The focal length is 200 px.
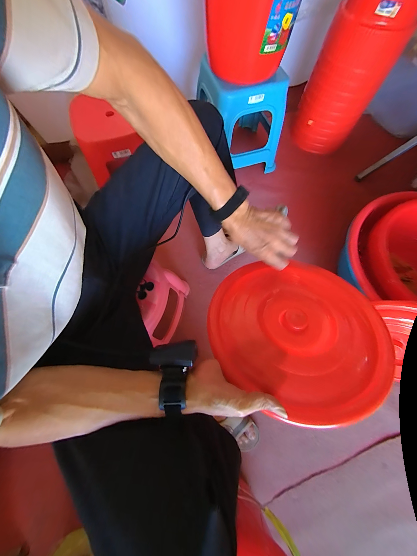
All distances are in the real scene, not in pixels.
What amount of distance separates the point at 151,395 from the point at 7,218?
26.1 cm

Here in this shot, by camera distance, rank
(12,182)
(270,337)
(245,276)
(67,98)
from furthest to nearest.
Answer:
(67,98)
(245,276)
(270,337)
(12,182)

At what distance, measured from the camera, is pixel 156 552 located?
195 millimetres

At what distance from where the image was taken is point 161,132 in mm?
274

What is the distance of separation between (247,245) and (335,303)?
0.197m

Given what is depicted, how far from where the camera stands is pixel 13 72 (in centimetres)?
18.1

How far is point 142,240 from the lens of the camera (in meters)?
0.436

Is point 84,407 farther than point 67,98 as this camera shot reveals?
No

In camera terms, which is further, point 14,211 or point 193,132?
point 193,132

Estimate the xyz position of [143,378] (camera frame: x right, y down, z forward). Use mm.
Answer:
(-94, 145, 292)

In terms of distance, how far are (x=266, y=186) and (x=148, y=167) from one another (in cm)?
73.6

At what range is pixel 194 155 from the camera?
294mm

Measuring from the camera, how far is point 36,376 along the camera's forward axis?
0.259m

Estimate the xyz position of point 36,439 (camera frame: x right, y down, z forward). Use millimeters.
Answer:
(-202, 191, 238)

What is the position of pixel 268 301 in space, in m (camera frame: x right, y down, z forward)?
(0.115, 0.046, 0.392)

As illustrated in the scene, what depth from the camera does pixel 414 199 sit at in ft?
2.241

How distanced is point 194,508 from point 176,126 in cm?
47.2

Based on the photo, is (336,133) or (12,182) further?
(336,133)

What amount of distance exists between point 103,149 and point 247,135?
792mm

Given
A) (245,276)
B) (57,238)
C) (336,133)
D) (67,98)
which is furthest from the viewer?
(336,133)

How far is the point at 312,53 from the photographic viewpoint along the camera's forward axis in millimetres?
1015

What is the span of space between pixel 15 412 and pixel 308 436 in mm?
720

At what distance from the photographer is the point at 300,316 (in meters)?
0.368
